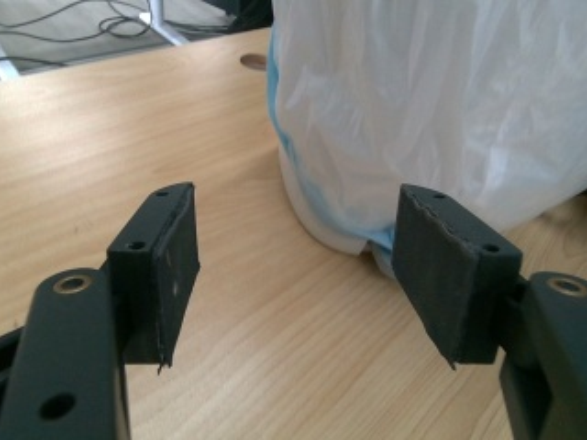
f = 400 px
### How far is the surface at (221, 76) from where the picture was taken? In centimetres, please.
48.3 centimetres

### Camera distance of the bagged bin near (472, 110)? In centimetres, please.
18.1 centimetres

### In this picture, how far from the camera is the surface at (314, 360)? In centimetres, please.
25.5 centimetres

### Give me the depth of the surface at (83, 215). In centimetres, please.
29.6 centimetres

